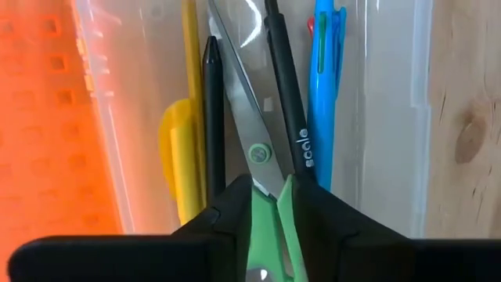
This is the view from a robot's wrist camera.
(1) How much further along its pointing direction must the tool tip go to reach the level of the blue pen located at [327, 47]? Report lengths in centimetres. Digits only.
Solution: 2.9
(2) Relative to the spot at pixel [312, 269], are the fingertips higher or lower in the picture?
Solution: higher
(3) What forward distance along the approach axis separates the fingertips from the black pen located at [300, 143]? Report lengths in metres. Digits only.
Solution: 0.011
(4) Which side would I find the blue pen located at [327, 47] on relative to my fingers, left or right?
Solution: right
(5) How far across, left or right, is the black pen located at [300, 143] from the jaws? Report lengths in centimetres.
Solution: right: 1.1
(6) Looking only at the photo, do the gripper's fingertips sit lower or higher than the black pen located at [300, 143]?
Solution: lower
